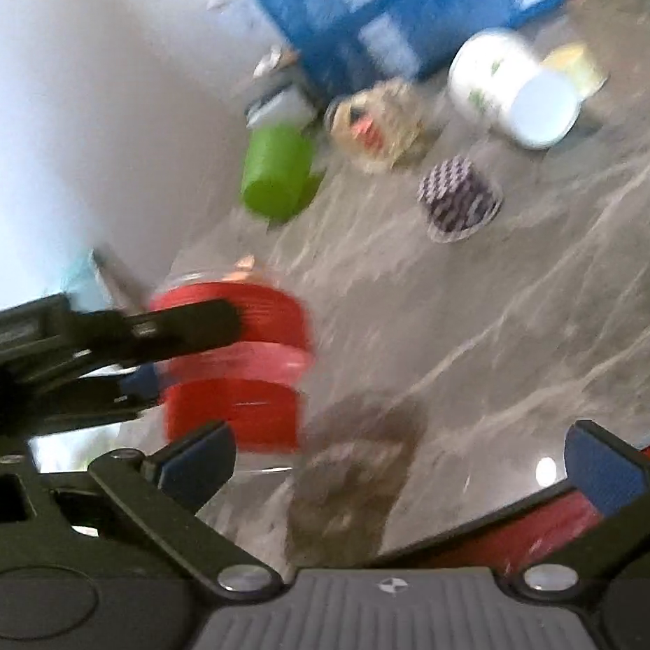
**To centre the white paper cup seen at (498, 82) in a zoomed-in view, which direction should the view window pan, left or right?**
right

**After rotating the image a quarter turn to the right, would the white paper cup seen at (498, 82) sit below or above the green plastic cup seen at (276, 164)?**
below

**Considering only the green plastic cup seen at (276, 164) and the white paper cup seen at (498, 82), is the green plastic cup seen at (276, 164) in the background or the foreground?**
the background

